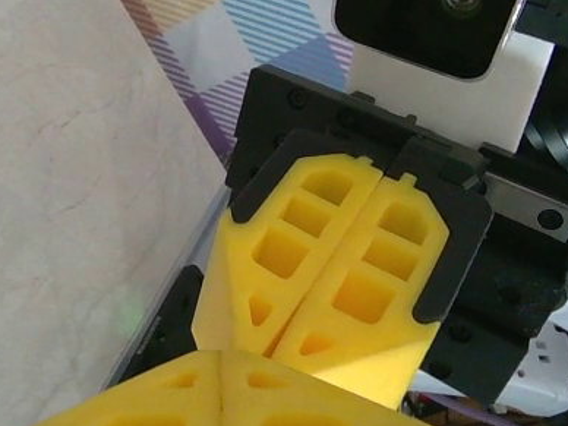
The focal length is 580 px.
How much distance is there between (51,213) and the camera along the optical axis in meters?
0.44

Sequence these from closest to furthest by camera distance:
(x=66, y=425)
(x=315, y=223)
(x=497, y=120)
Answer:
(x=66, y=425), (x=315, y=223), (x=497, y=120)

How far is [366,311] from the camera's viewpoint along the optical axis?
0.403 feet

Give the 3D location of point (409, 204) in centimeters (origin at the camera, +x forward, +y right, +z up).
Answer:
(13.6, 2.8, 0.2)

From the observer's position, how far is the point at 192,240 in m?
0.59

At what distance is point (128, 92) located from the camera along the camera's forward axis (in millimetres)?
564

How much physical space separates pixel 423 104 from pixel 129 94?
451 mm

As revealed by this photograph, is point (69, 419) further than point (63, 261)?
No

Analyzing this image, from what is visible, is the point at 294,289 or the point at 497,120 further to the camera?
the point at 497,120

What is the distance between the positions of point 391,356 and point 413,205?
0.04 m

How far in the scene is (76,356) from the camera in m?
0.43

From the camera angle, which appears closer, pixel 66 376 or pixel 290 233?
pixel 290 233

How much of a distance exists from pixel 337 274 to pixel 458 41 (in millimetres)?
64

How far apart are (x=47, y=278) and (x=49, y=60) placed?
0.19 m

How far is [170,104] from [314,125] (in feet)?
1.60

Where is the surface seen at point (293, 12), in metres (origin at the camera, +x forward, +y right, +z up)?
(0.627, 0.011, 0.223)

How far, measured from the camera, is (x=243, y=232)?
126 mm

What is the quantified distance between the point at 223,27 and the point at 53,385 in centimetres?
43.3

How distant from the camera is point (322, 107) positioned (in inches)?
6.44

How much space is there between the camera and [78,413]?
0.07 meters

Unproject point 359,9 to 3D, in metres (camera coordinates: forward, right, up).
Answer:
(0.143, 0.019, 0.051)

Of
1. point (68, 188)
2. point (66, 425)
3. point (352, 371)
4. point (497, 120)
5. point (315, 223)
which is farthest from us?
point (68, 188)

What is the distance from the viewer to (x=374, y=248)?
12.9cm
